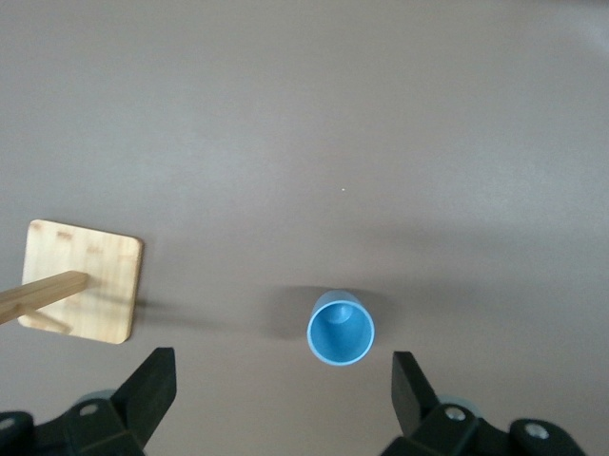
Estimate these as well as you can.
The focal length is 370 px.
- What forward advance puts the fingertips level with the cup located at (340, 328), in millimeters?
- About 352 mm.
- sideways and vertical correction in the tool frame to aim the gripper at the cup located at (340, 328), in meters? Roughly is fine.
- Right by 0.06 m, then down by 0.11 m.
